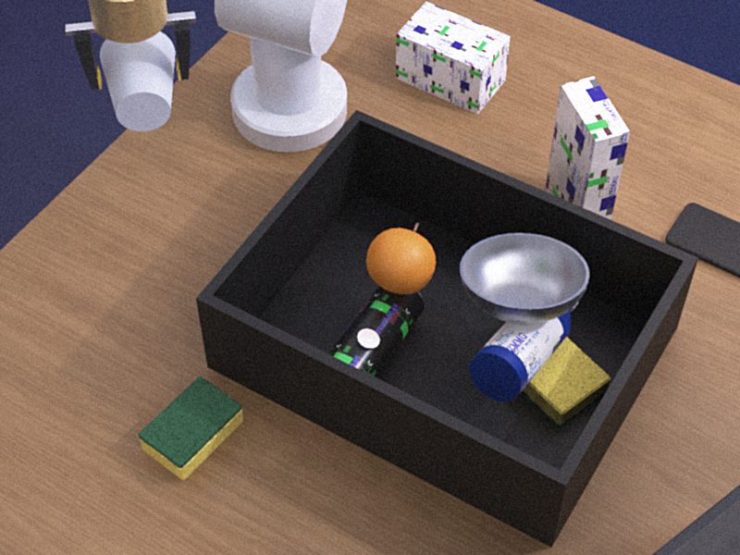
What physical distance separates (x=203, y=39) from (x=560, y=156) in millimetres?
1508

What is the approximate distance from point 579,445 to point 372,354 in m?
0.25

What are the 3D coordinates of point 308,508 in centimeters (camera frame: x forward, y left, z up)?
(132.6, 6.0, -22.4)

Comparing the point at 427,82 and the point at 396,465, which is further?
the point at 427,82

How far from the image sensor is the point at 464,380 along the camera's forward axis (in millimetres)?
1413

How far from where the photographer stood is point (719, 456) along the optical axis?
136.2cm

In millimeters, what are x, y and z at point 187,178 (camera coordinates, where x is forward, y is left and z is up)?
(1588, 212, 114)

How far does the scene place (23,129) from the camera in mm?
2691

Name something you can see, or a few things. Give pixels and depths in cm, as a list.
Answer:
- box (451, 57): 160.7 cm
- sponge (191, 427): 134.8 cm

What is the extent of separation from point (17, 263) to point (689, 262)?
72.5 centimetres

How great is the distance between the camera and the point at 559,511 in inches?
49.01

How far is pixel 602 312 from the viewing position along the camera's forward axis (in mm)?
1467

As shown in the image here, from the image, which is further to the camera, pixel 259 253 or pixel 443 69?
pixel 443 69

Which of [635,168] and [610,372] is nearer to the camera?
[610,372]

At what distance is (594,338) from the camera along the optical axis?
1.45 meters

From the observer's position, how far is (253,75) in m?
1.59

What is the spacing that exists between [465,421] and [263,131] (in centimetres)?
43.7

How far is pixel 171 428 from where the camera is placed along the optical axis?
4.420 ft
